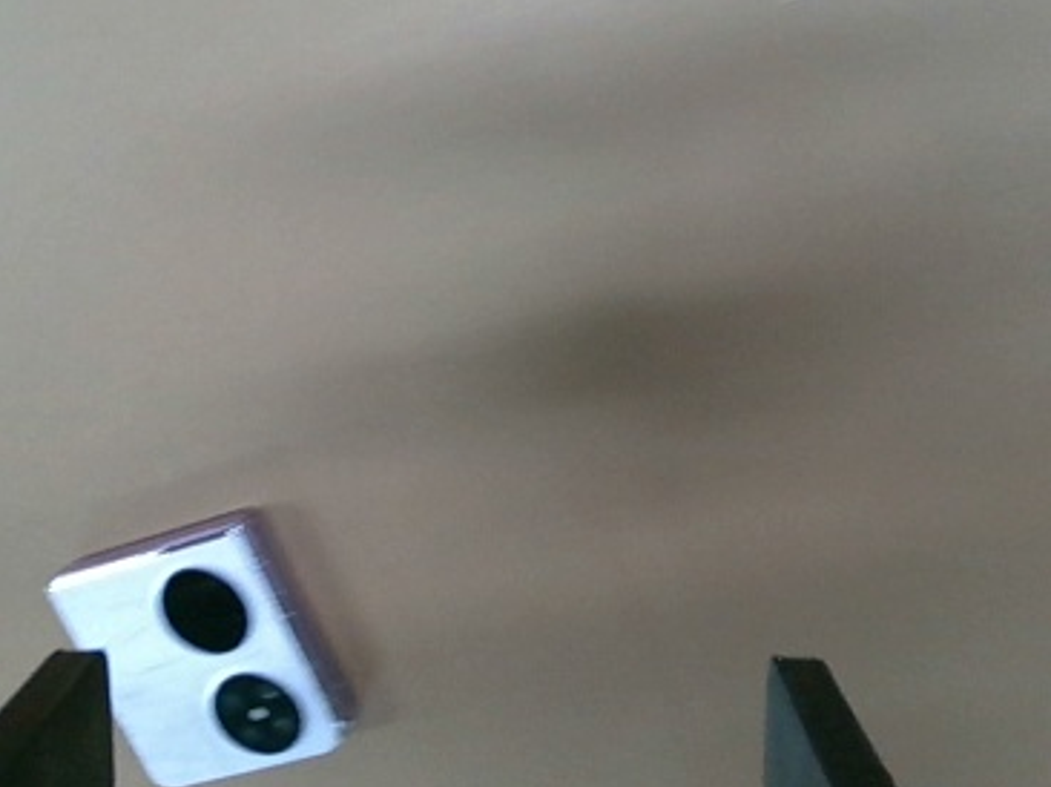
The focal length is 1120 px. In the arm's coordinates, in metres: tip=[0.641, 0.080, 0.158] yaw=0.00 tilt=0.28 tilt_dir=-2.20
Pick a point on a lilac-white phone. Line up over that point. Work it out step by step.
Lilac-white phone: pixel (205, 644)
Going straight down, the gripper lands at: (571, 299)
Offset right in the picture ≈ -0.116 m
Offset up in the picture ≈ -0.115 m
Picture right, in the arm's axes = (cos(yaw), sin(yaw)) = (cos(0.00), sin(0.00)) = (1.000, 0.000)
Picture up, in the arm's axes = (-sin(yaw), cos(yaw)) = (0.000, 1.000)
Move = offset right × picture right + offset up × picture up = -0.116 × (1.000, 0.000) + (-0.115) × (0.000, 1.000) = (-0.116, -0.115) m
Target = tip + move = (0.641, 0.080) + (-0.116, -0.115) = (0.525, -0.035) m
Length of the move = √((-0.116)² + (-0.115)²) = 0.163 m
Lined up before moving (within 0.02 m)? 0.163 ≥ 0.02, so no
